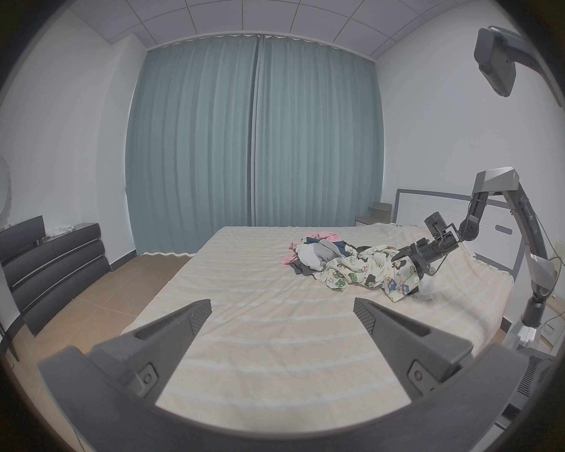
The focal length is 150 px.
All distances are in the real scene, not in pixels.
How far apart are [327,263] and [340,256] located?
0.273 feet

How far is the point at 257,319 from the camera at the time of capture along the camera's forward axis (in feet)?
1.311

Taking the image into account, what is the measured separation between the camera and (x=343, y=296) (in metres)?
0.496

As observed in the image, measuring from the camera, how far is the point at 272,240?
43.06 inches

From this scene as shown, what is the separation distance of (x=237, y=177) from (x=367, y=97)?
2050mm

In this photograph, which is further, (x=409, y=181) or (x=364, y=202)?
(x=364, y=202)

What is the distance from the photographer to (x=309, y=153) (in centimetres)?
161.3

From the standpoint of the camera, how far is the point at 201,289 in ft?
1.697

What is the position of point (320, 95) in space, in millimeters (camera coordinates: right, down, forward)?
(455, -1566, 1449)

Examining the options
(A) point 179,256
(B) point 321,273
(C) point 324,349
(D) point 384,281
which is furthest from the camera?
(A) point 179,256

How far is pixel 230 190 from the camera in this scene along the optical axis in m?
1.584

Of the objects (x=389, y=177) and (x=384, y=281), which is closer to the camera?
(x=384, y=281)

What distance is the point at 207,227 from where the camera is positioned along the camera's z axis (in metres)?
1.663

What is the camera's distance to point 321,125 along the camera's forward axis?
5.080 feet

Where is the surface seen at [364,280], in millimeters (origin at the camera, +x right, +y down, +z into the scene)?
(324, 216, 536)

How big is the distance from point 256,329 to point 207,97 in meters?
2.072

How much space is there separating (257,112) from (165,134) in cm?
107.5

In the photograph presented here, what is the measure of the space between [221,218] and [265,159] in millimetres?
810

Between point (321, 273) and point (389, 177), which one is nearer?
point (321, 273)

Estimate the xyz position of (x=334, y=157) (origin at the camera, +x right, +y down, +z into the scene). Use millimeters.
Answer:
(621, -808, 1662)

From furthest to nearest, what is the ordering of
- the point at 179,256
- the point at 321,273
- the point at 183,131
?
the point at 179,256, the point at 183,131, the point at 321,273

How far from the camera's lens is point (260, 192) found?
64.08 inches

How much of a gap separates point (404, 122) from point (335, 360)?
2.268 metres
